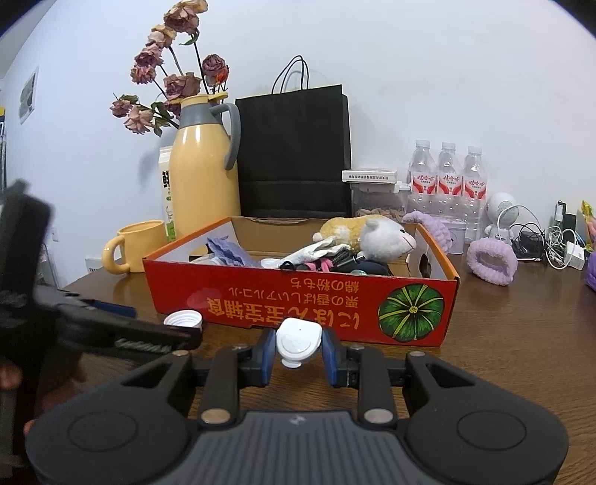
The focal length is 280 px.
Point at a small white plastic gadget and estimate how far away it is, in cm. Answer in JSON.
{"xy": [298, 341], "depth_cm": 14.5}
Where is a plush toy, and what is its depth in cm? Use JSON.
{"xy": [372, 234], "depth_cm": 28.7}
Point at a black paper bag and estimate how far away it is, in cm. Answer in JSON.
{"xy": [294, 153], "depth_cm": 54.6}
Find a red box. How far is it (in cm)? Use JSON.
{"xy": [298, 302], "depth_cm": 25.0}
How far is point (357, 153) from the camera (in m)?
0.606
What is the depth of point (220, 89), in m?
0.453
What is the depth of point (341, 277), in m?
0.229
